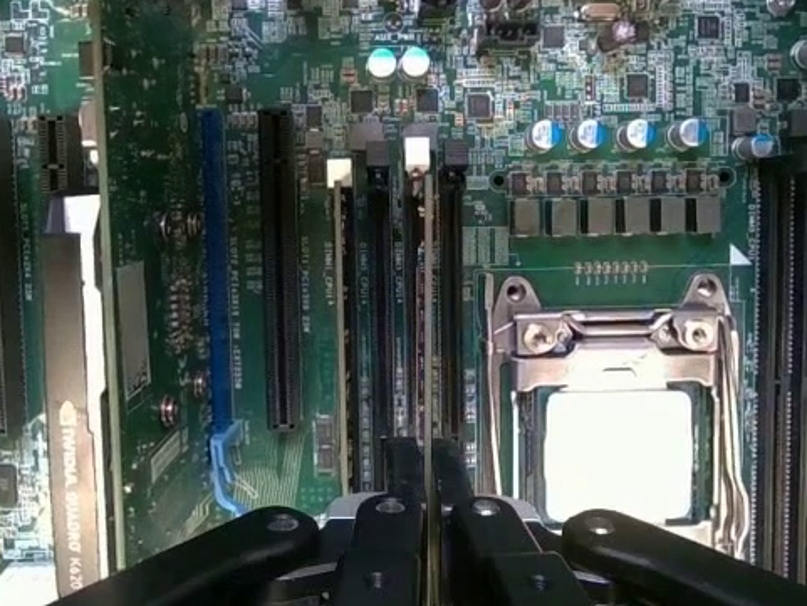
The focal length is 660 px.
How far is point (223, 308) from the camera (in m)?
0.191
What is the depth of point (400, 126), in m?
0.189
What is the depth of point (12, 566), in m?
0.192
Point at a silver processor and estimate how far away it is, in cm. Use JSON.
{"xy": [616, 455], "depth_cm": 18.9}
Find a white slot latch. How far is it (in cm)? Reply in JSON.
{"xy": [415, 153], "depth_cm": 17.1}
